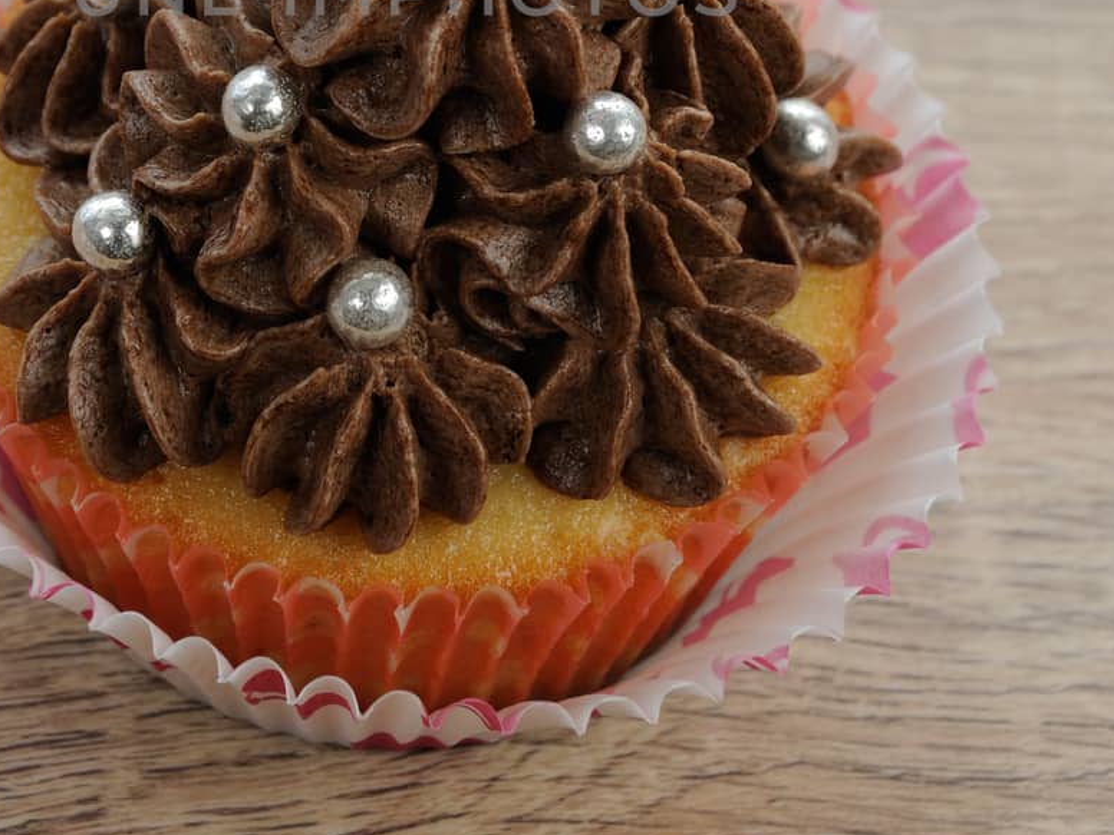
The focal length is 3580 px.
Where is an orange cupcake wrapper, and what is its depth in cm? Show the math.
Pixel: (376, 614)
Edges: (45, 532), (692, 609)
Span in pixels = √((692 - 45)² + (609 - 532)²) = 652 px
Real span ≈ 4.5 cm
Distance = focal length · real span / span in pixels = 3580 · 4.5 / 652 = 24.7 cm
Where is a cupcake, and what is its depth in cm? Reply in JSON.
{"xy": [408, 243], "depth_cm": 23.7}
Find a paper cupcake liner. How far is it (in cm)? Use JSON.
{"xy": [381, 640], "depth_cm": 24.3}
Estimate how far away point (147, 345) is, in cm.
23.9
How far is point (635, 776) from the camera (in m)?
0.253
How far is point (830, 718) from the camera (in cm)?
25.6
